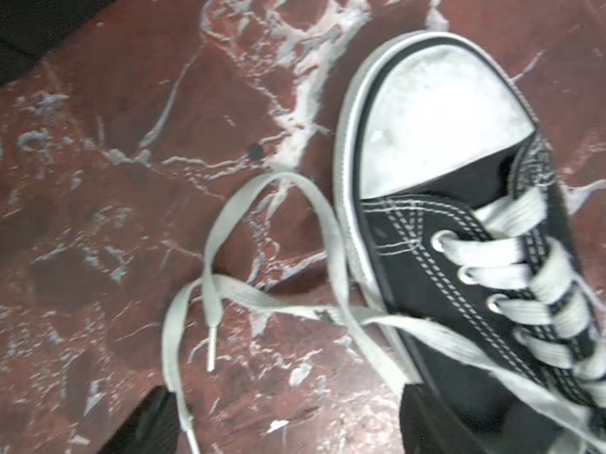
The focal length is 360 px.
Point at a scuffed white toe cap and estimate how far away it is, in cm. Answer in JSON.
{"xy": [448, 115], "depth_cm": 13.7}
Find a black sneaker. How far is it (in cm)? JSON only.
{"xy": [452, 214], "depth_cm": 14.1}
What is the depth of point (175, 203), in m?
0.184
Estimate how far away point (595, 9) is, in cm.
17.5
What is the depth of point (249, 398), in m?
0.181
